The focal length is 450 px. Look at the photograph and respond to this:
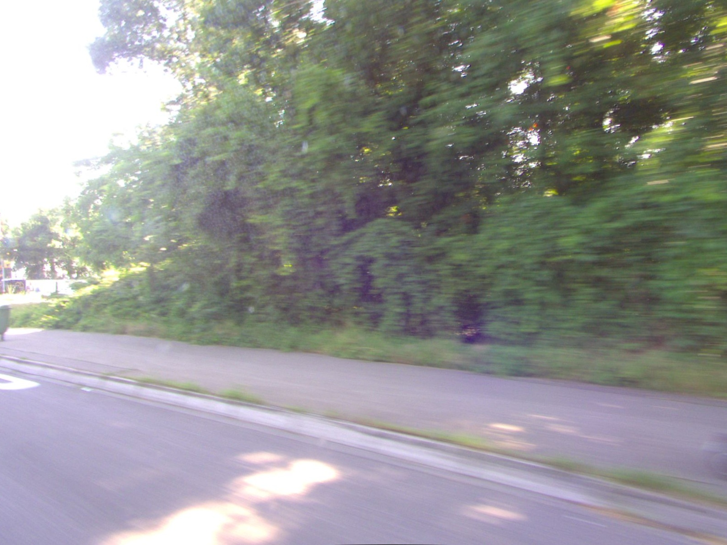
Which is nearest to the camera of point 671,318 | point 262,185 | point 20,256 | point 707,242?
point 707,242

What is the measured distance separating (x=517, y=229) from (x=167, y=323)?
31.4ft

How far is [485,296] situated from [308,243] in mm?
4170

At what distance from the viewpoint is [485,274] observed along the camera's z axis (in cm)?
824

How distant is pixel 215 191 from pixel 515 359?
8.04m

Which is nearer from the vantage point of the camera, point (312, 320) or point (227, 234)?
point (312, 320)

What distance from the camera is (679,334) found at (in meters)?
6.19

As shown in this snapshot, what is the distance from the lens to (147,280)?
14047 mm

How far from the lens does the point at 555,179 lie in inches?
355

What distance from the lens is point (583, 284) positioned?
26.1 ft

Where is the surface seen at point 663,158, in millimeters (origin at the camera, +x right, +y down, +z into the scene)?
(4314, -1585, 6225)

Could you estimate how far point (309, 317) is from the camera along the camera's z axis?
34.8 ft

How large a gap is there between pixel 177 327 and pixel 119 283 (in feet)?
16.2

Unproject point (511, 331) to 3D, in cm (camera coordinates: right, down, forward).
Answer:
(259, 100, 766)

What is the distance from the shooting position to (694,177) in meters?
5.86

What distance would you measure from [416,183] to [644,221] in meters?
5.40

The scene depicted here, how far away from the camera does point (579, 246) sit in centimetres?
698

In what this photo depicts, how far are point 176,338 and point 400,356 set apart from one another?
6.43 metres

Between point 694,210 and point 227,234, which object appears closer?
point 694,210

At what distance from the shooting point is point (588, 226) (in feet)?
22.4

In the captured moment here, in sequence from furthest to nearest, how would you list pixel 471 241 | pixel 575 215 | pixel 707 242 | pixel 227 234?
pixel 227 234 > pixel 471 241 > pixel 575 215 > pixel 707 242

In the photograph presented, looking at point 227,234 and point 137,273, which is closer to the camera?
point 227,234

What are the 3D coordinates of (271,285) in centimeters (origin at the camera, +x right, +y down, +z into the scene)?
(-211, 30, 1049)
